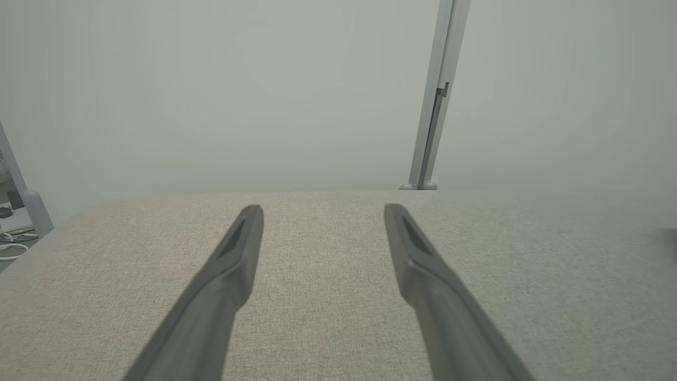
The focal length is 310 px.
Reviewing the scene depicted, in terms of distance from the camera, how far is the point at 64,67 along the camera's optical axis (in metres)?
0.618

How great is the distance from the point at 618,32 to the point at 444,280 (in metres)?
0.992

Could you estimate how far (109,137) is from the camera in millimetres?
696

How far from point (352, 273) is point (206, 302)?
0.848 feet

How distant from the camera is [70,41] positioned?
59.8 centimetres

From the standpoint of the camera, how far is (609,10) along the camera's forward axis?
0.690m

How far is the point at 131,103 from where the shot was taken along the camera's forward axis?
670 millimetres

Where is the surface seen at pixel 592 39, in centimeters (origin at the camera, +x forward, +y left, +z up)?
(71.8, -60.8, 36.0)

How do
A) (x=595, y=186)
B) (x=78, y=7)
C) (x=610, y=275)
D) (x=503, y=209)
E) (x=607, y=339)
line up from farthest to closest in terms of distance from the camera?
(x=595, y=186) → (x=78, y=7) → (x=503, y=209) → (x=610, y=275) → (x=607, y=339)

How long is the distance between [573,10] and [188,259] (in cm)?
92.6

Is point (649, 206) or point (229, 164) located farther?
point (229, 164)

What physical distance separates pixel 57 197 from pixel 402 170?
2.959 ft

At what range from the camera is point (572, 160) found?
2.828 ft

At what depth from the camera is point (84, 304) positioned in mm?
272

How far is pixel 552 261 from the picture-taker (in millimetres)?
348

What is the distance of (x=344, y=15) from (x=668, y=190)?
1.111 m

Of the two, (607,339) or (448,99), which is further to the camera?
(448,99)

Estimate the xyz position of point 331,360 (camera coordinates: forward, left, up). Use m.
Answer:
(0.232, 0.005, -0.130)

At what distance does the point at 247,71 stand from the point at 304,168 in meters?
0.263

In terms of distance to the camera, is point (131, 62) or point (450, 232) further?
point (131, 62)

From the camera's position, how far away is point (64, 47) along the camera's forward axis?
601 mm

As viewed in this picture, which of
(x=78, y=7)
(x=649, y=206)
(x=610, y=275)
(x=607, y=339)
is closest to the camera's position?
(x=607, y=339)

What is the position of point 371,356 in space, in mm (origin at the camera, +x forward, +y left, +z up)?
(236, -26, -129)
